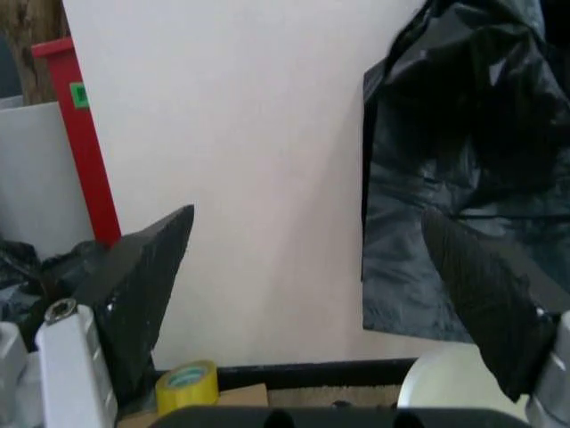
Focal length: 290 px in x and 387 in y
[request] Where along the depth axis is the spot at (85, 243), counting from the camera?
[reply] 728 millimeters.
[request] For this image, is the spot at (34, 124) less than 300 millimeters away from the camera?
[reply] No.
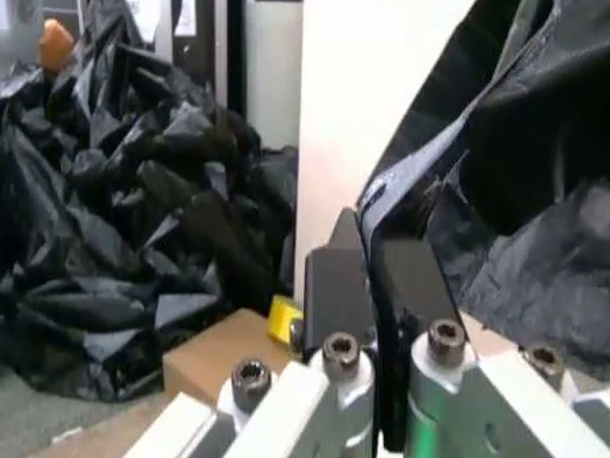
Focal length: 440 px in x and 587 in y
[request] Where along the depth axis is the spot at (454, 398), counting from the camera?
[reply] 84 millimeters.
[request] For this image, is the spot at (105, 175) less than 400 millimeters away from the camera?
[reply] No.
